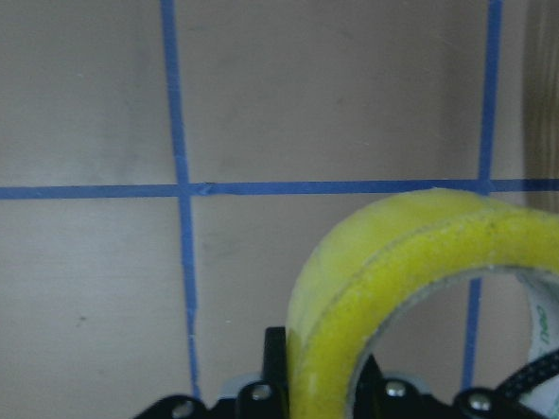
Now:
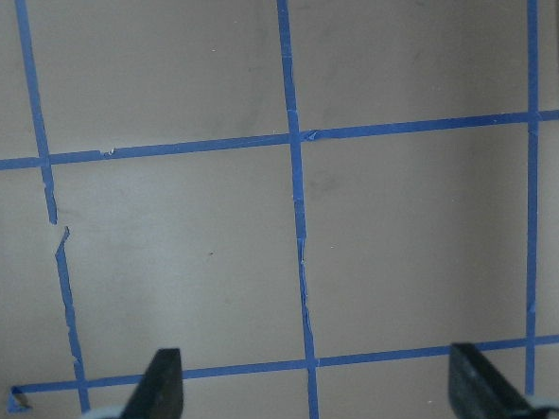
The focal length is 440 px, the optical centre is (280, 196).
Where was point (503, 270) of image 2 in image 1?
[432, 361]
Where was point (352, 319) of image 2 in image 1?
hidden
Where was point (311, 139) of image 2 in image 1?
[204, 193]
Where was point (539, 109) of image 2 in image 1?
[491, 177]
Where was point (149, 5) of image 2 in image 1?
[0, 13]
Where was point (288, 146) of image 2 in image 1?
[175, 199]
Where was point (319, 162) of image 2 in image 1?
[213, 221]
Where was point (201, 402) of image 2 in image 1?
out of view
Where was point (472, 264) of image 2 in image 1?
[395, 351]
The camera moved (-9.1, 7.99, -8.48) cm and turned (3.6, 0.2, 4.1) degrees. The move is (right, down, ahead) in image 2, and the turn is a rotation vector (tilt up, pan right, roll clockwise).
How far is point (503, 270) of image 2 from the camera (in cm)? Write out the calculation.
Match in image 1: (432, 361)
Lens distortion: small
Without the rotation = (432, 361) rotated by (-3.6, -0.2, -4.1) degrees = (447, 381)
Shift in y = 381 - 270 = 111 px
Pixels from centre = 381 - 196 = 185 px
Depth = (focal length * move down - pixels from centre * move ahead) / shift = (440 * 7.99 - 185 * (-8.48)) / 111 = (3515.6 - (-1568.8)) / 111 = 5084.4 / 111 = 45.8 cm
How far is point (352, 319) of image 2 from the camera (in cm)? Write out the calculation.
Match in image 1: hidden, so can't triangulate
Estimated depth ≈ 46.5 cm
